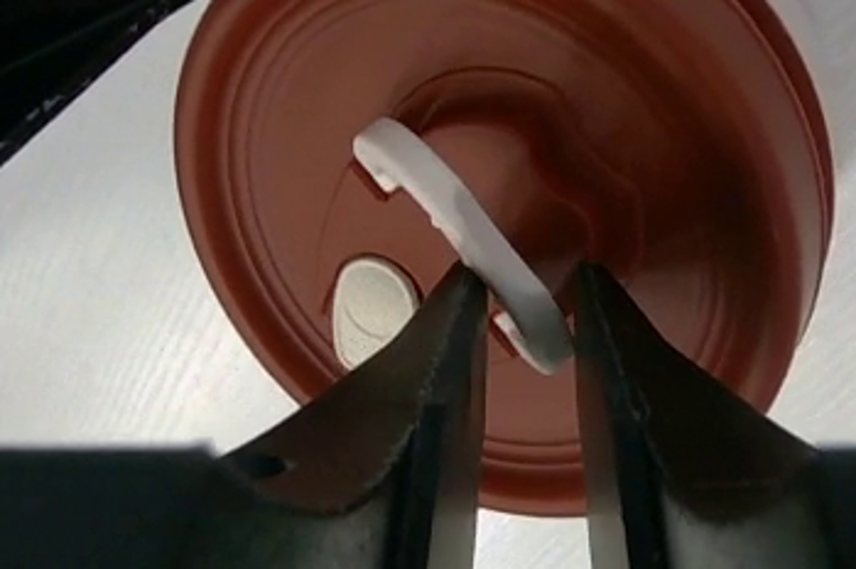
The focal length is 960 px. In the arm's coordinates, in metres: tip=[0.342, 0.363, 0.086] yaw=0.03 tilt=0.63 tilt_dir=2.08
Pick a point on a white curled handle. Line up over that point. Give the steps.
White curled handle: at (447, 194)
Where the gripper would land: (528, 277)
Offset right in the picture ≈ -0.007 m
Offset up in the picture ≈ 0.017 m
Picture right, in the arm's axes = (cos(yaw), sin(yaw)) = (cos(0.03), sin(0.03)) = (1.000, 0.030)
Picture up, in the arm's axes = (-sin(yaw), cos(yaw)) = (-0.030, 1.000)
Move = offset right × picture right + offset up × picture up = -0.007 × (1.000, 0.030) + 0.017 × (-0.030, 1.000) = (-0.008, 0.017) m
New position = tip + move = (0.342, 0.363) + (-0.008, 0.017) = (0.334, 0.380) m
Distance to move = √((-0.008)² + 0.017²) = 0.019 m
Lined up before the move (within 0.02 m)? 0.019 < 0.02, so yes
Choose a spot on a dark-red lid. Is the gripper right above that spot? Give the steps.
Dark-red lid: at (653, 42)
Where the gripper would land: (528, 277)
Offset right in the picture ≈ 0.019 m
Offset up in the picture ≈ 0.038 m
Picture right, in the arm's axes = (cos(yaw), sin(yaw)) = (cos(0.03), sin(0.03)) = (1.000, 0.030)
Picture up, in the arm's axes = (-sin(yaw), cos(yaw)) = (-0.030, 1.000)
Move = offset right × picture right + offset up × picture up = 0.019 × (1.000, 0.030) + 0.038 × (-0.030, 1.000) = (0.018, 0.039) m
New position = tip + move = (0.342, 0.363) + (0.018, 0.039) = (0.360, 0.402) m
Distance to move = √(0.018² + 0.039²) = 0.043 m
Lined up (within 0.02 m)? 0.043 ≥ 0.02, so no
